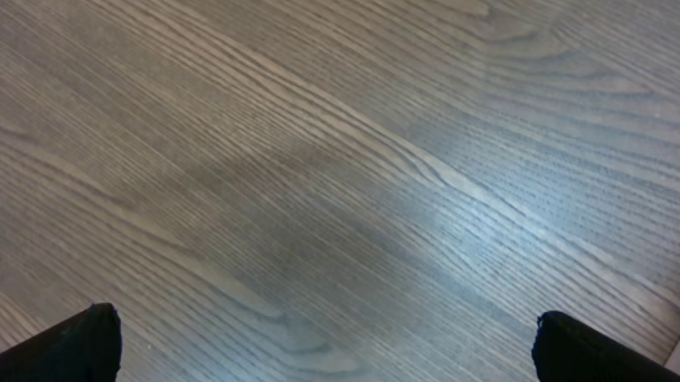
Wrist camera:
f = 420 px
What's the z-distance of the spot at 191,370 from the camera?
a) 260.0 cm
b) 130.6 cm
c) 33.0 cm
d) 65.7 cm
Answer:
c)
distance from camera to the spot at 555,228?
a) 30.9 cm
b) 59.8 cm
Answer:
a)
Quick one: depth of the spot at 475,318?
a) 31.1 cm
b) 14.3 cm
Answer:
a)
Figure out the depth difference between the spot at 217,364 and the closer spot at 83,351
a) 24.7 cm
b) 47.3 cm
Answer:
a)
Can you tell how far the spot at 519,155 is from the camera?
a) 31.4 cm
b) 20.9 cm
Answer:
a)
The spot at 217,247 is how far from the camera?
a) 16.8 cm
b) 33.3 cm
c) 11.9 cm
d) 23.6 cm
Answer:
b)
